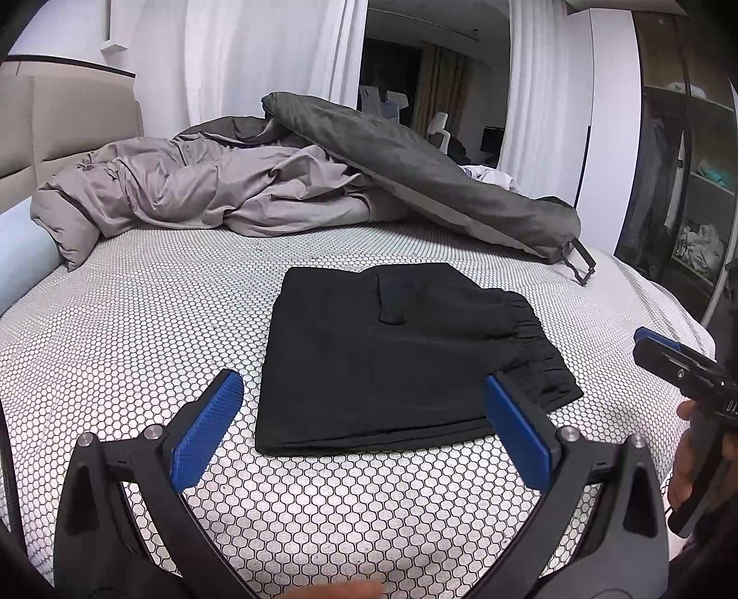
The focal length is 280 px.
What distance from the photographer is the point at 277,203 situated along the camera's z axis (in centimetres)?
67.5

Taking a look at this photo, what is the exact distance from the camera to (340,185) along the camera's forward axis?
2.309 ft

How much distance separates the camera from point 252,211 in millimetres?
657

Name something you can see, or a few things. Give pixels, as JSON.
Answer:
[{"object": "folded black pants", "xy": [396, 360]}, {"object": "bed", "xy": [138, 322]}]

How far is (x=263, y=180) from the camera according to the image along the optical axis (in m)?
0.673
